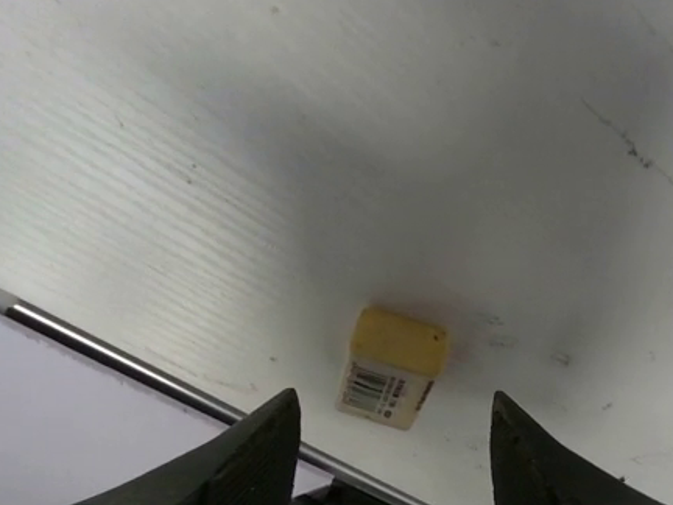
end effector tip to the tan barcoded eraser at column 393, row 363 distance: 0.5 in
